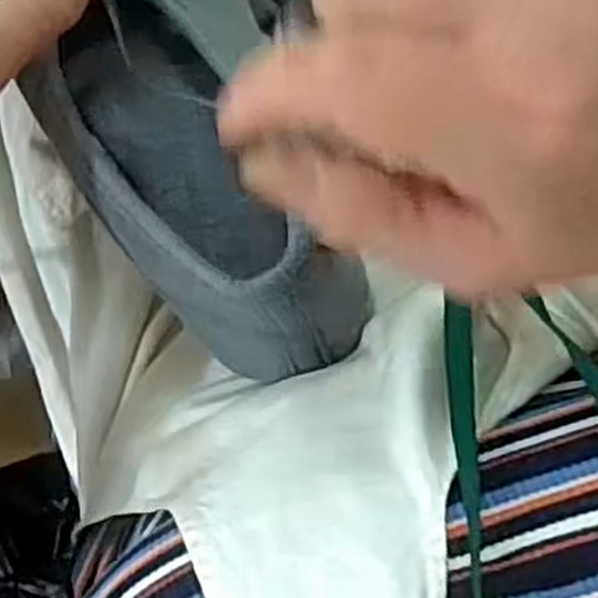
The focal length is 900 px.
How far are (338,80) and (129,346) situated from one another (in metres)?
0.257

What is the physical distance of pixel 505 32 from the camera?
17.9cm

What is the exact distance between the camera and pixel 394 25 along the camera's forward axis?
18.1 cm

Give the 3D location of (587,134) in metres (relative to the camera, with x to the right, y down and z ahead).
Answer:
(0.056, -0.032, 0.183)

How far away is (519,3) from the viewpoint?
18.0cm

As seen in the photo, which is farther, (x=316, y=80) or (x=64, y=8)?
(x=64, y=8)

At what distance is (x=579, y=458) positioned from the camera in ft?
0.786

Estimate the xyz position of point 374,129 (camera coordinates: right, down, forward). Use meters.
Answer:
(0.015, -0.034, 0.183)

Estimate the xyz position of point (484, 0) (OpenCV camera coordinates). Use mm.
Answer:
(36, -59, 180)

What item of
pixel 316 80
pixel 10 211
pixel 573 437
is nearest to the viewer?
pixel 316 80

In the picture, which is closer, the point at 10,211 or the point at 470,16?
the point at 470,16

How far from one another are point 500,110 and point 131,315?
0.853ft

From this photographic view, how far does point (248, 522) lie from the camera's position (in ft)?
0.821

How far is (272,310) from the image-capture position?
298 mm

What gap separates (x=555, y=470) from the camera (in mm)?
239

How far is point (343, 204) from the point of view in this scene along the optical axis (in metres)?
0.208

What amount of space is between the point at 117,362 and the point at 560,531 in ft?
0.775

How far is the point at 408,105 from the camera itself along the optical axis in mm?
181

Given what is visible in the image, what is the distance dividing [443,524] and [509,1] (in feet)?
0.406

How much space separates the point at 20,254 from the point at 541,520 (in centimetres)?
27.4

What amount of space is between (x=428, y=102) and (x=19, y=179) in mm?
266

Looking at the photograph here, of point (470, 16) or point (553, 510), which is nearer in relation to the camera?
point (470, 16)

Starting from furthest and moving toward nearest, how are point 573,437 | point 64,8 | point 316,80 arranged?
point 64,8 → point 573,437 → point 316,80
